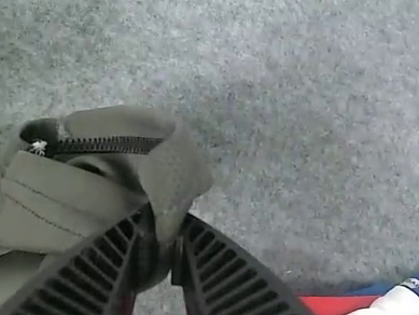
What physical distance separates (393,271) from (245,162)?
0.14 meters

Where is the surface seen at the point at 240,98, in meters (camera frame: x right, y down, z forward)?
(0.023, -0.043, 0.351)

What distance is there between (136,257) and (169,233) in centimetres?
1.2

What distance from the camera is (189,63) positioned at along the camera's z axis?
343 millimetres

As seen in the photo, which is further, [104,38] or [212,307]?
[104,38]

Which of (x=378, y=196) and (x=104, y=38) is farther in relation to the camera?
(x=378, y=196)

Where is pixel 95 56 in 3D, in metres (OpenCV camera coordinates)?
(-0.077, -0.068, 0.323)

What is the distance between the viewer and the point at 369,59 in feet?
1.27

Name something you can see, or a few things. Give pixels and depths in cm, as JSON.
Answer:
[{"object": "grey mat", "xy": [361, 42], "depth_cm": 38.7}]

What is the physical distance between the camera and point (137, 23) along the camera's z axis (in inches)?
13.17

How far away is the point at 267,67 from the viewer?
360 millimetres

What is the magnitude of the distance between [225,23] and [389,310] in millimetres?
226

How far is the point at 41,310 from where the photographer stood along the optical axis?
0.09 meters

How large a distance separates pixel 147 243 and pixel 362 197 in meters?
0.28

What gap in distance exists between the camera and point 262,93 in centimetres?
35.6

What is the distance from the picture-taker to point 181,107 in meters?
0.34

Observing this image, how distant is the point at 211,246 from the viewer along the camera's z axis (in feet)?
0.39

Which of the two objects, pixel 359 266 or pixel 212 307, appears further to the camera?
pixel 359 266
